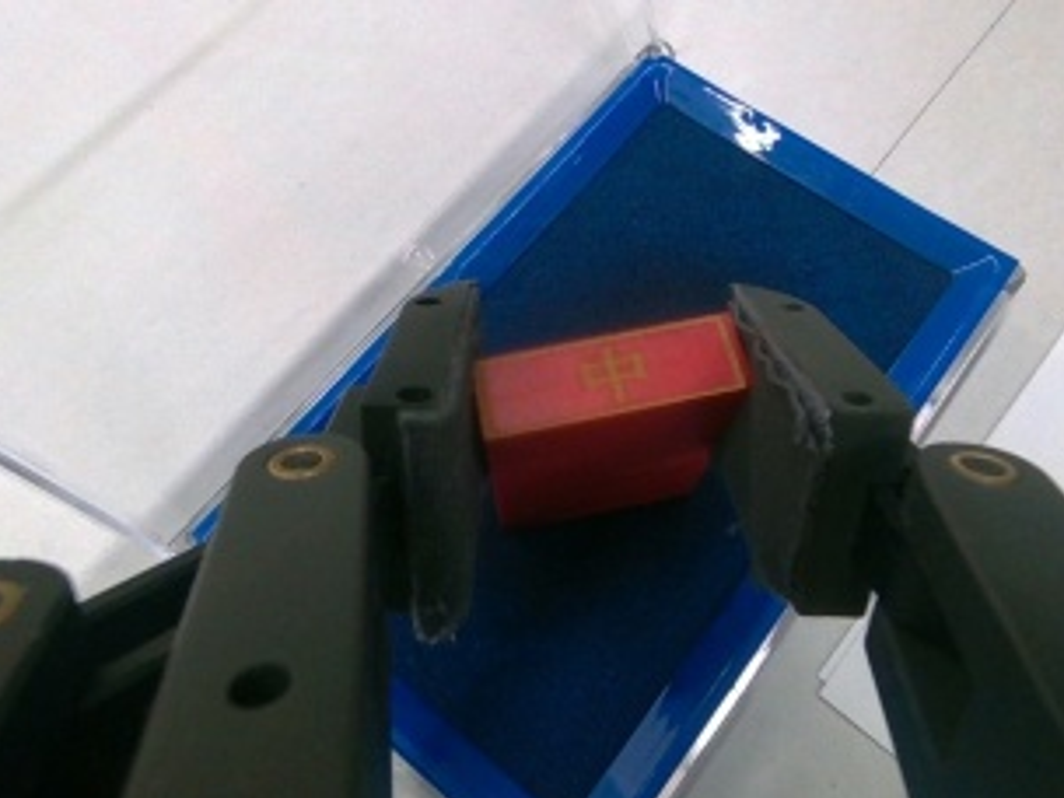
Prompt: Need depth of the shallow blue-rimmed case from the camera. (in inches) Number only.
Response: 5.8

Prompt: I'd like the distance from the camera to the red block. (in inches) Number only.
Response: 3.8

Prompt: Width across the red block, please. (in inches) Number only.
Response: 1.3

